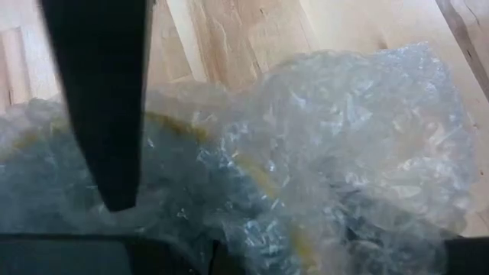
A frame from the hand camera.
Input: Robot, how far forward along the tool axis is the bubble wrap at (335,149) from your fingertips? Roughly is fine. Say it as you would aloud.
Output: Forty-three millimetres
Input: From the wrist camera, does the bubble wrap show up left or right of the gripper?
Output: Right
